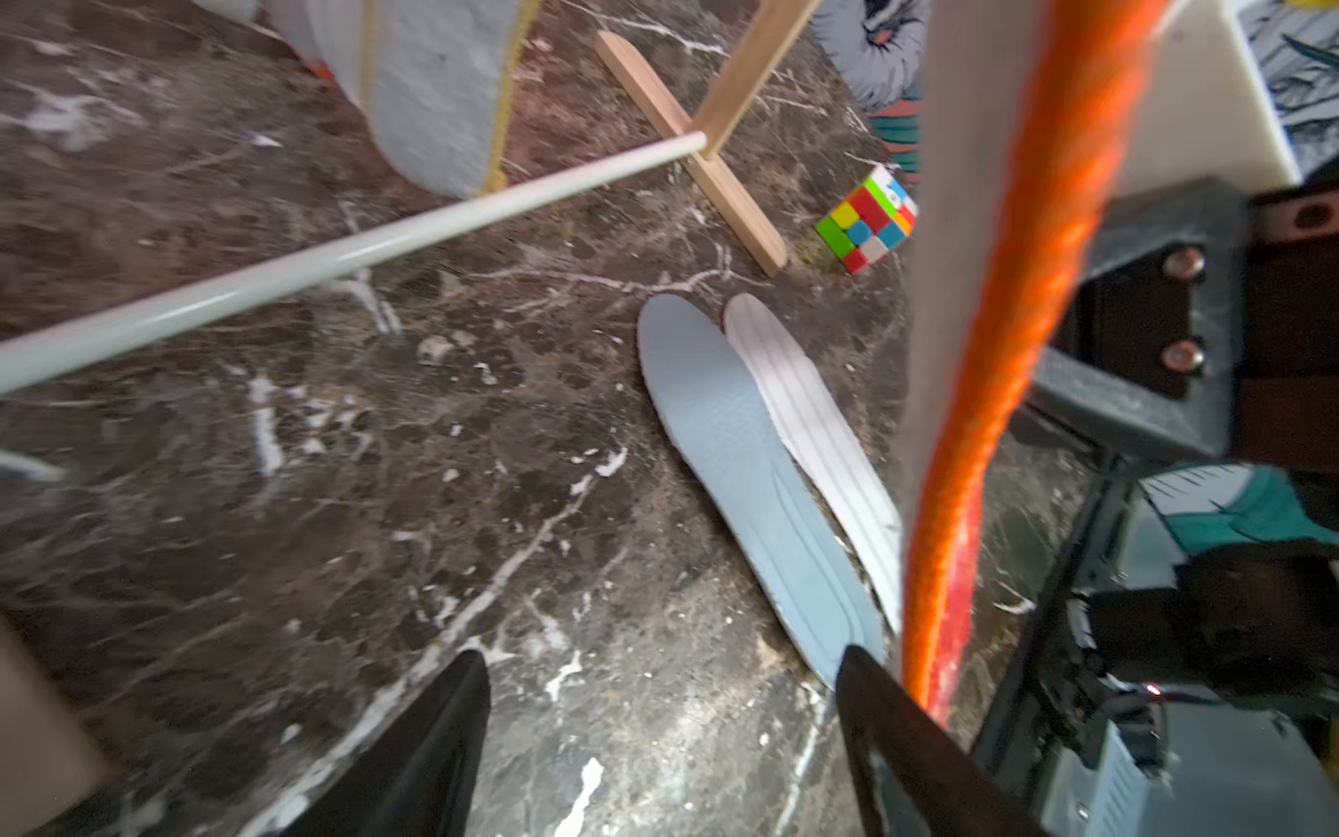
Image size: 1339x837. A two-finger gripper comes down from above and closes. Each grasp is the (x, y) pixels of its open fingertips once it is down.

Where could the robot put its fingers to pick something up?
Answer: [[706, 531], [794, 458]]

